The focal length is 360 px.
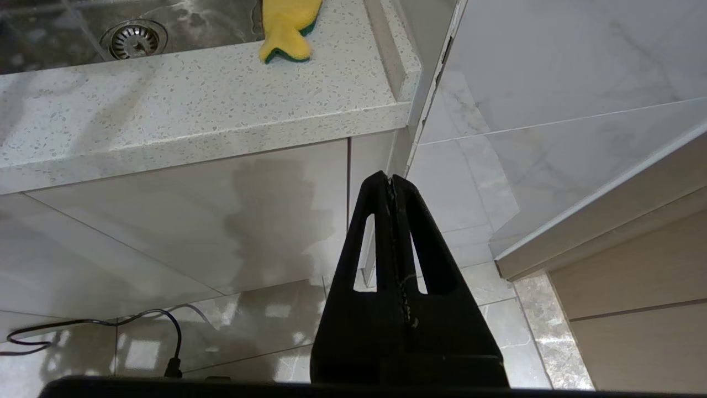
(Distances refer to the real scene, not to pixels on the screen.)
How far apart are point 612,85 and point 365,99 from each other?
0.224 metres

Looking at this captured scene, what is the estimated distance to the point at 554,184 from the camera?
52.9 cm

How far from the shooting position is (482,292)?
3.281 feet

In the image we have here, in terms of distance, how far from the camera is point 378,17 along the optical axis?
0.316 meters

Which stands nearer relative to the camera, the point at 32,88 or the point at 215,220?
the point at 32,88

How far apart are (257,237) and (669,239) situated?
730mm

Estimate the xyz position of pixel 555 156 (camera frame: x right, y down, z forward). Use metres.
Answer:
(0.250, -0.057, 0.437)

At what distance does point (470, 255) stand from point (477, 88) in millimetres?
693

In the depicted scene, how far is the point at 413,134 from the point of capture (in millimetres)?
330

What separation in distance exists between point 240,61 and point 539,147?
1.101ft

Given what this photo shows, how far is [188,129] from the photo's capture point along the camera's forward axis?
0.297 meters

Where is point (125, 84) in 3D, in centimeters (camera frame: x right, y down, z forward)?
(-20.3, -10.5, 31.4)

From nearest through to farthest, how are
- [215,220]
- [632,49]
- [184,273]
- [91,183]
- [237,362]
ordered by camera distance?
[632,49]
[91,183]
[215,220]
[184,273]
[237,362]

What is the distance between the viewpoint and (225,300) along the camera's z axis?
100.5cm

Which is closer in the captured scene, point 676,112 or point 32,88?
point 32,88

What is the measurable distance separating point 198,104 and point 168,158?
0.055 metres

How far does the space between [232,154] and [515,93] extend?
254 millimetres

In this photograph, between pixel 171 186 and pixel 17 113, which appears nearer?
pixel 17 113

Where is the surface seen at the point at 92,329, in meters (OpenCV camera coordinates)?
(-0.743, 0.360, 1.004)

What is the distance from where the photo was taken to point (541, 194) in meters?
0.562

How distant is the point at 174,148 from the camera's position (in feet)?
0.997

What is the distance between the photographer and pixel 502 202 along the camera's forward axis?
56.7 cm

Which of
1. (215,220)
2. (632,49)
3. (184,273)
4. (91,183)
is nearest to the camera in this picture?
(632,49)
